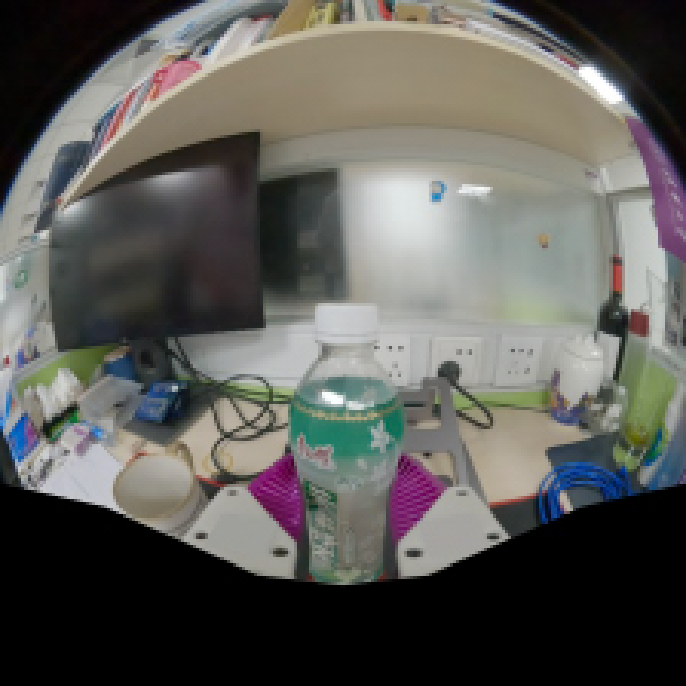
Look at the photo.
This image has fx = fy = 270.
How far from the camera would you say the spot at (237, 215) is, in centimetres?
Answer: 33.6 centimetres
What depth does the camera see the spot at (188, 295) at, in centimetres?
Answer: 36.2 centimetres
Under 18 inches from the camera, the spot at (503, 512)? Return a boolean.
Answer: True
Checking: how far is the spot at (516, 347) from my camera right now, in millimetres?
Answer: 360 millimetres
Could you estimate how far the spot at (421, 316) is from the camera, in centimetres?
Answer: 41.2 centimetres
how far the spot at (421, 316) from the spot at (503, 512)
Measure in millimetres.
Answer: 310 millimetres
